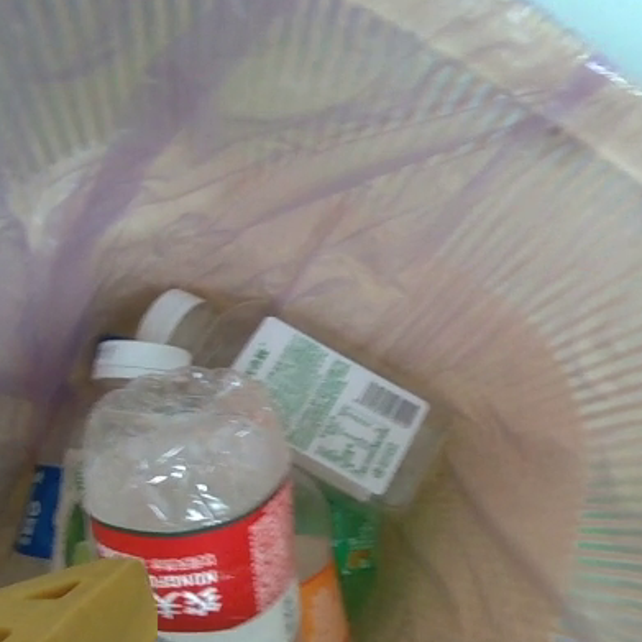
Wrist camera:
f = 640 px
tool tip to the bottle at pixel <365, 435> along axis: 7.4 inches
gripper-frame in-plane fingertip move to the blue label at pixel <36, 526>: Left 7.0 inches, down 5.5 inches
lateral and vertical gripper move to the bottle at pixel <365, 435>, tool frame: Left 0.8 inches, down 4.0 inches
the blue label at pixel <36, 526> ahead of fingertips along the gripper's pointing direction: 6.5 inches
